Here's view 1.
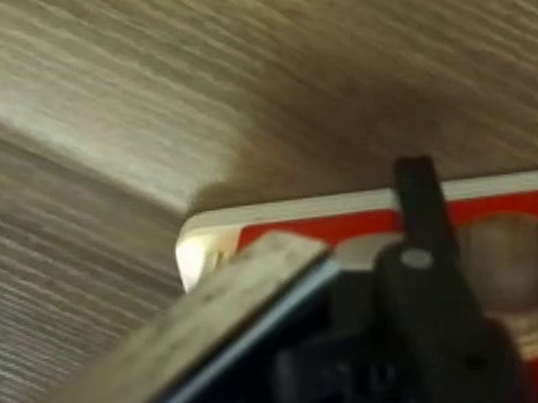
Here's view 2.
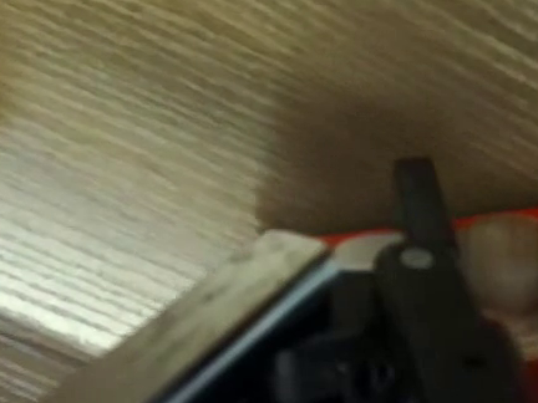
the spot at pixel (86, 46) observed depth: 0.21 m
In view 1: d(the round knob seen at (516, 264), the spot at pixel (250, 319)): 0.06 m
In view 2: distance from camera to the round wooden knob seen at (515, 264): 0.16 m
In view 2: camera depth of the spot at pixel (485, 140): 0.21 m
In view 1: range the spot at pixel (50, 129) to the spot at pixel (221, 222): 0.05 m
